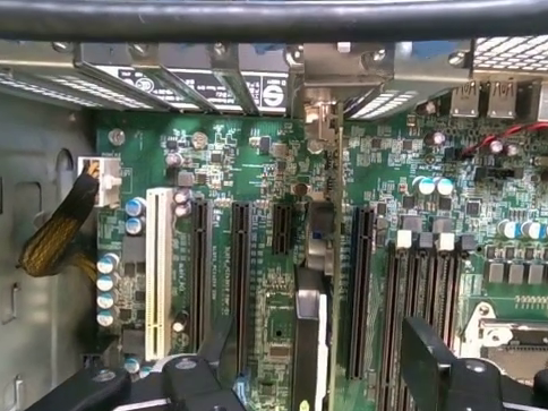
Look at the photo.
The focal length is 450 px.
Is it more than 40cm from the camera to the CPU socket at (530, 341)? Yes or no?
No
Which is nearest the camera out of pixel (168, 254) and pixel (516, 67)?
It looks like pixel (516, 67) is nearer.
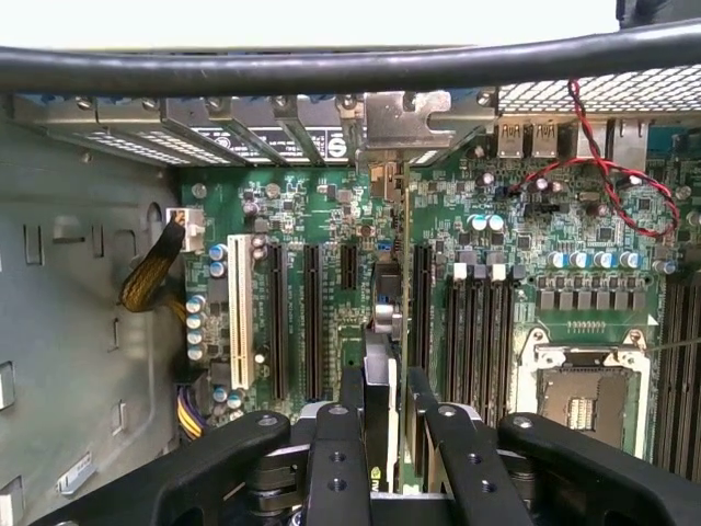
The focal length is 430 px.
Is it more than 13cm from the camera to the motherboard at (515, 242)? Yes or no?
Yes
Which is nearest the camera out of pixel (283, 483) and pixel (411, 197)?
It looks like pixel (283, 483) is nearer.
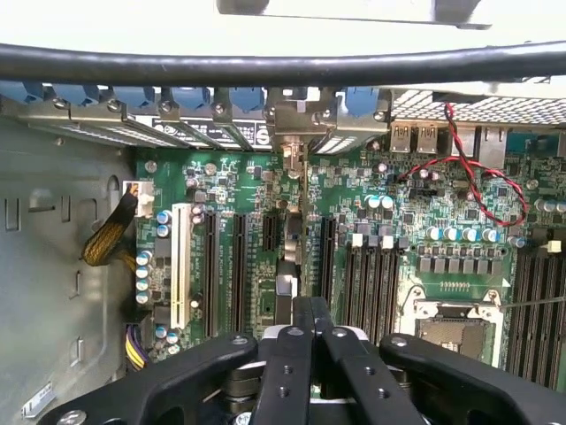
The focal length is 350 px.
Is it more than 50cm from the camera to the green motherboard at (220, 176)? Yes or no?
No
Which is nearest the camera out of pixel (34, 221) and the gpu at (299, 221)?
It looks like pixel (34, 221) is nearer.
